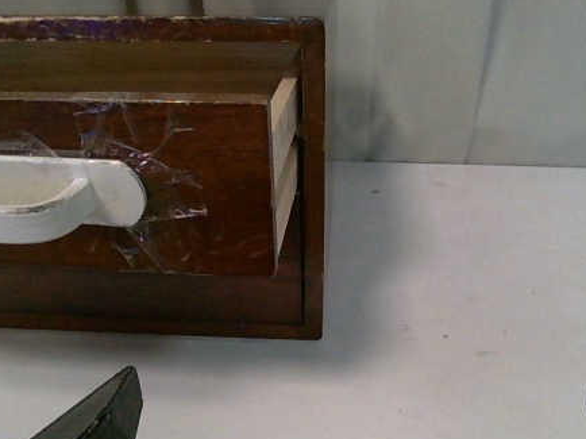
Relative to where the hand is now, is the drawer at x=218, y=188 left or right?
left
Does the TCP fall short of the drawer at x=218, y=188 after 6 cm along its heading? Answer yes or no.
Yes
